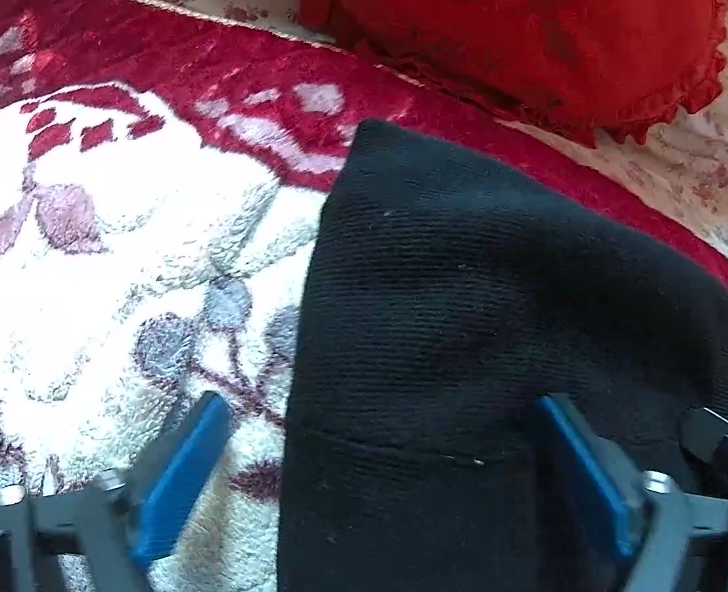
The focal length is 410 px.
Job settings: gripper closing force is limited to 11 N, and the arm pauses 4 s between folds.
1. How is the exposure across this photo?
It is uneven, with the white area on the left washed out by bright light.
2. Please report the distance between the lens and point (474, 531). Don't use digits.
Nine centimetres
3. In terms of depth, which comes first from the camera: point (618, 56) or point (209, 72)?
Point (209, 72)
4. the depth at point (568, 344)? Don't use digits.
Eleven centimetres
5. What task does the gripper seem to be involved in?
Handling or folding a cloth item
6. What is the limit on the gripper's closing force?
11 N
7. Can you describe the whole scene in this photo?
A gripper with two blue-padded fingers is held over a folded piece of dark, ribbed fabric. The fabric lies on a plush white and deep red blanket with a floral pattern. A red cushion-like item with a ruffled edge sits at the top, on a pale patterned cloth.
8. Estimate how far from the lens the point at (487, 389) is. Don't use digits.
Ten centimetres
